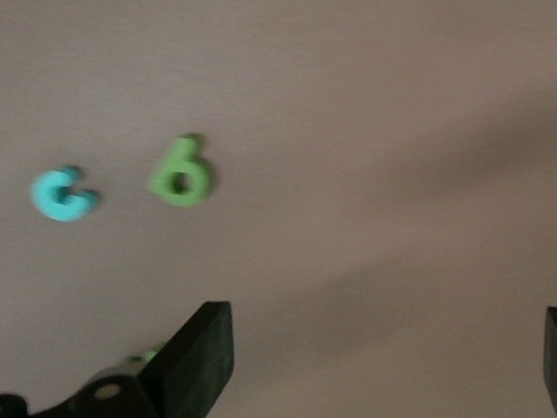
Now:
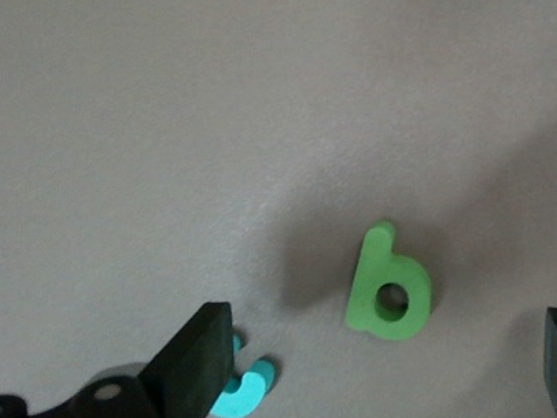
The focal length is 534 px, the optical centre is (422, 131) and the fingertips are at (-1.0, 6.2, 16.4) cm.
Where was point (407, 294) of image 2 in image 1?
[190, 182]
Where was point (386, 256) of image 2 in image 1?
[182, 157]
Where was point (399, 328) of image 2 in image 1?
[182, 199]
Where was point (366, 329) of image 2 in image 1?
[159, 194]
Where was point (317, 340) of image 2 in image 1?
[127, 191]
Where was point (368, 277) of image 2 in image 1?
[167, 165]
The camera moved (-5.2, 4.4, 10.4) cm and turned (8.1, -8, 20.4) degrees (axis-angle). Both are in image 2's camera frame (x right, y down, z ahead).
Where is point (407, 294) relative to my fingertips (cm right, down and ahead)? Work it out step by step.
Match in image 1: (190, 182)
Lens distortion: small
Without the rotation = (190, 182) rotated by (-8.1, 8, -20.4) degrees = (311, 319)
Disparity in x = 311 − 407 = -96 px
Pixels from centre = 311 − 422 = -111 px
Depth = (focal length × move right − pixels from centre × move ahead) / disparity = (534 × (-5.2) − (-111) × 10.4) / (-96) = (-2776.8 − (-1154.4)) / (-96) = -1622.4 / (-96) = 16.9 cm
Right of the camera = (x − centre x) × depth / focal length = (407 − 422) × 16.9 / 534 = -0.5 cm
Down from the camera = (y − centre y) × depth / focal length = (294 − 131) × 16.9 / 534 = 5.2 cm
Offset = (right, down, depth) − fingertips = (-0.5, 5.2, 16.9) − (-1.0, 6.2, 16.4) = (0.5, -1.0, 0.5) cm
Would closing now pinch that exact spot? maybe
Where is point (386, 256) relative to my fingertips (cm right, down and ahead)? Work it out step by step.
Match in image 1: (182, 157)
Lens distortion: small
Without the rotation = (182, 157) rotated by (-8.1, 8, -20.4) degrees = (297, 297)
Disparity in x = 297 − 386 = -89 px
Pixels from centre = 297 − 422 = -125 px
Depth = (focal length × move right − pixels from centre × move ahead) / disparity = (534 × (-5.2) − (-125) × 10.4) / (-89) = (-2776.8 − (-1300)) / (-89) = -1476.8 / (-89) = 16.6 cm
Right of the camera = (x − centre x) × depth / focal length = (386 − 422) × 16.6 / 534 = -1.1 cm
Down from the camera = (y − centre y) × depth / focal length = (256 − 131) × 16.6 / 534 = 3.9 cm
Offset = (right, down, depth) − fingertips = (-1.1, 3.9, 16.6) − (-1.0, 6.2, 16.4) = (-0.1, -2.3, 0.2) cm
Would closing now pinch that exact spot? no
